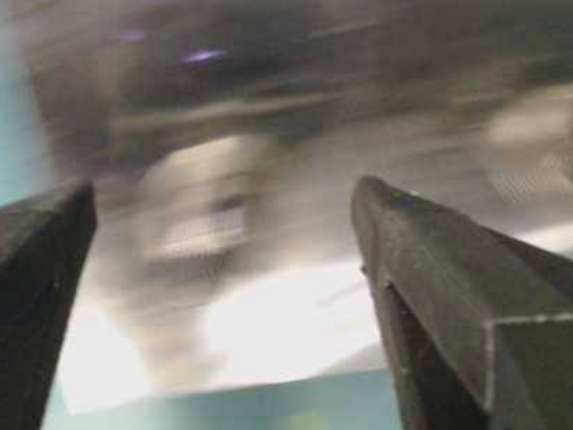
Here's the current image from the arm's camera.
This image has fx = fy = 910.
**Estimate depth: point [219, 248].**
~19.9 centimetres

**camera to point [54, 212] distance pls**
~12.9 centimetres

**Let me check the distance from point [54, 212] to point [521, 163].**
~10.5 centimetres

**Depth check: which is nearer the camera, point [464, 427] or point [125, 118]?**
point [464, 427]

**Would you say point [521, 163] or point [441, 309] is farther from the camera?**
point [521, 163]

